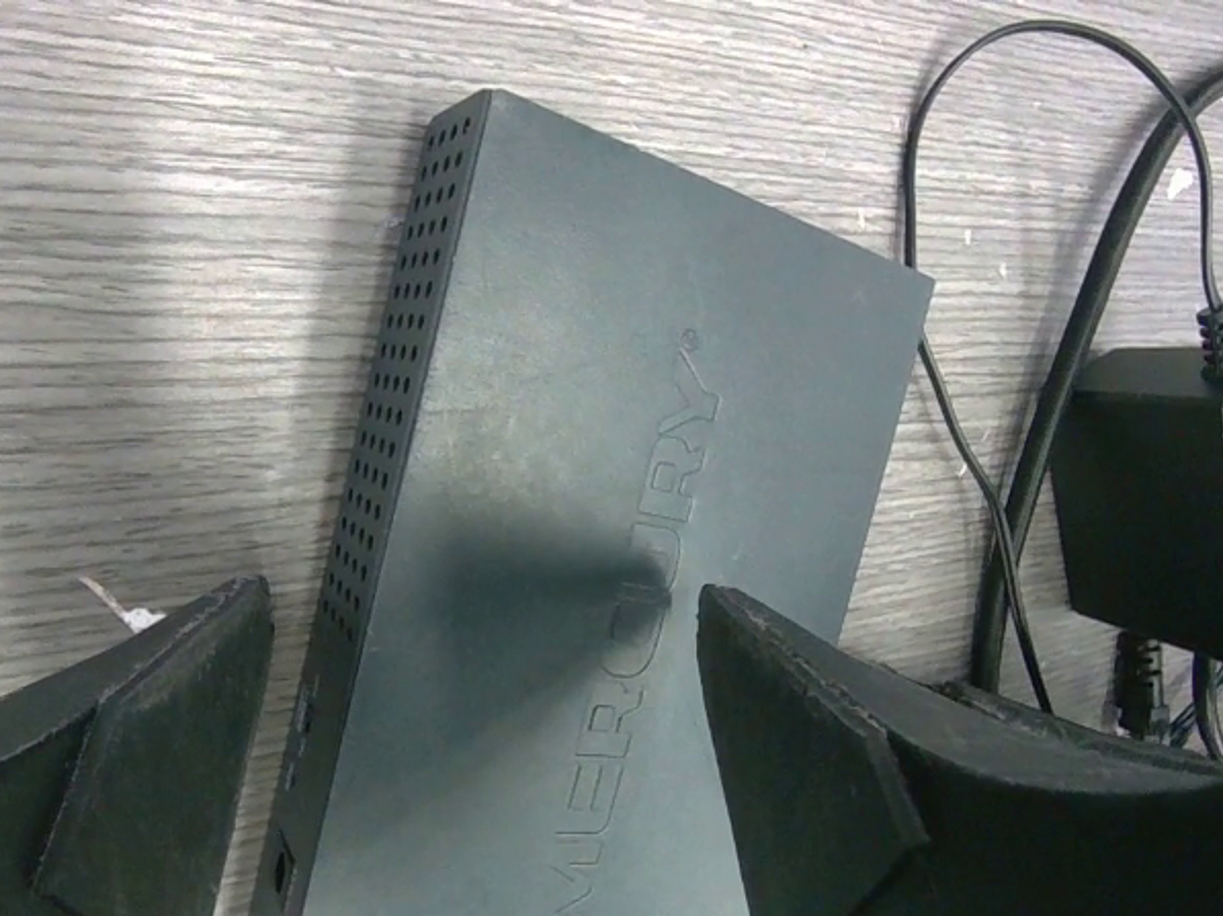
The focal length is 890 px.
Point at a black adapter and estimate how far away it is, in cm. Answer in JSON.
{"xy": [1181, 451], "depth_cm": 20.1}
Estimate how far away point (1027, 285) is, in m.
0.218
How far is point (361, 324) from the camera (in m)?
0.150
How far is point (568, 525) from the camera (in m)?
0.146
